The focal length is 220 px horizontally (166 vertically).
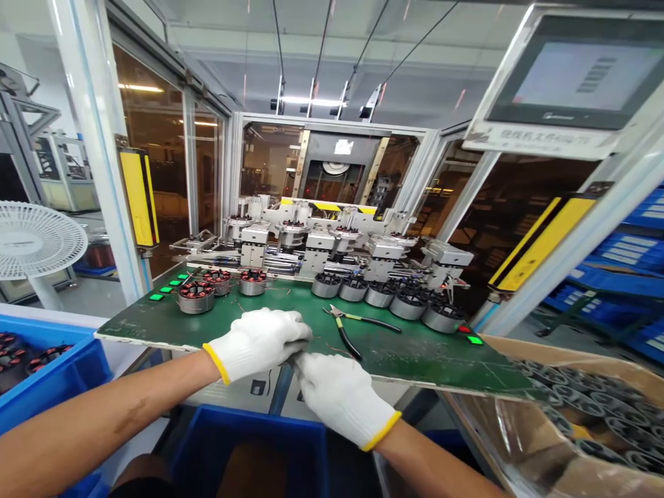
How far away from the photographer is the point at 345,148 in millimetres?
675

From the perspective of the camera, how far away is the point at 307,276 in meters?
0.567

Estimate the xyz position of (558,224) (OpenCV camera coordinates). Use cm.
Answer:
(39.7, -5.9, 50.4)

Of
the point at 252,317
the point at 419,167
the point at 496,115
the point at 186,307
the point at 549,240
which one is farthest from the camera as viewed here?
the point at 419,167

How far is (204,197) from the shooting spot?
111.86 inches

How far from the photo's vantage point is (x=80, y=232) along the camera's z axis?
1.625 feet

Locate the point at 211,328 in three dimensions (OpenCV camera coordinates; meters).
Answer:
(-0.259, 0.228, 0.420)

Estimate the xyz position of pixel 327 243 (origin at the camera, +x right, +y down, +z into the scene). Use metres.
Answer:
(-0.015, -0.016, 0.506)

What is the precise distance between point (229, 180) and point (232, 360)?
1.123 meters

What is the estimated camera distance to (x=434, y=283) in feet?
1.966

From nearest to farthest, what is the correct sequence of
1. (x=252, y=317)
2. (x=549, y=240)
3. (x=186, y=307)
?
(x=252, y=317)
(x=186, y=307)
(x=549, y=240)

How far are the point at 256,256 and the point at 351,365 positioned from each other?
1.155ft

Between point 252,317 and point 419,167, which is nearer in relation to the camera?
point 252,317

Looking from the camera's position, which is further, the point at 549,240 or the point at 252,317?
the point at 549,240

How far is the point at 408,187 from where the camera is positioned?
1158 mm

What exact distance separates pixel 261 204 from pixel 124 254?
0.427 metres

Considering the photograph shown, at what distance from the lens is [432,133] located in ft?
3.472

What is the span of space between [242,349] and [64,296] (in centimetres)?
248.1

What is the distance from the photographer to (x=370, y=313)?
1.820 feet

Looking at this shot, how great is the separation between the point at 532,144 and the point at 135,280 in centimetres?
87.8

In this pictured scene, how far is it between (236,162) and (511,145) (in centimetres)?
102.8

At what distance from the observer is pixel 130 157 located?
0.320m
